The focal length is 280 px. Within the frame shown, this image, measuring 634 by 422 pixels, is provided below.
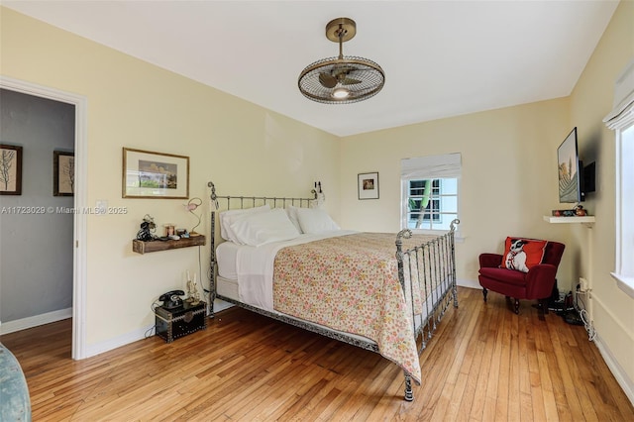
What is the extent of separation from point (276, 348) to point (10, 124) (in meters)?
3.38

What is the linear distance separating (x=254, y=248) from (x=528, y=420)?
2.35 m

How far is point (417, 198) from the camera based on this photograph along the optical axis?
4.84m

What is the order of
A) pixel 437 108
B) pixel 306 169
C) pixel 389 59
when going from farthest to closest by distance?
pixel 306 169, pixel 437 108, pixel 389 59

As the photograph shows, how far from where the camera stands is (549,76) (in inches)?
119

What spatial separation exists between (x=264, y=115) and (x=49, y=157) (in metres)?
2.44

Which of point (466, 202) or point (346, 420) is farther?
point (466, 202)

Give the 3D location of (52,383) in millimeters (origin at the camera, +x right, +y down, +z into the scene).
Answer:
(-1863, 1216, 1977)

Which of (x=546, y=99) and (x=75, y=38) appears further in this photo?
(x=546, y=99)

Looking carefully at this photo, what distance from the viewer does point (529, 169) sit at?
3.81 metres

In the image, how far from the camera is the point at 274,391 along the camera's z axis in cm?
190

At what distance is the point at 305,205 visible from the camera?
4727 mm

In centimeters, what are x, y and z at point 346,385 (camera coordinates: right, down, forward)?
(20, 122, 196)

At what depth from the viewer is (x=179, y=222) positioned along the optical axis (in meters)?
2.96

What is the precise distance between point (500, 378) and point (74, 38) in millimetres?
4188

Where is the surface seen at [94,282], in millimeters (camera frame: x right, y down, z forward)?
(-1881, 607, 2377)

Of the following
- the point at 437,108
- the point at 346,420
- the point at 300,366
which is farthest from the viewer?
the point at 437,108

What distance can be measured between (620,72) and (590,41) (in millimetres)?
720

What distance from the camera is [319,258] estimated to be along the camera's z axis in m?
2.26

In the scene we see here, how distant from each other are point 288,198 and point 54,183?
108 inches

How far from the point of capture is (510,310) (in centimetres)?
328

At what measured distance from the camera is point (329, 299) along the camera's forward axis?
2141mm

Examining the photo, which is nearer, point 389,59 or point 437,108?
point 389,59
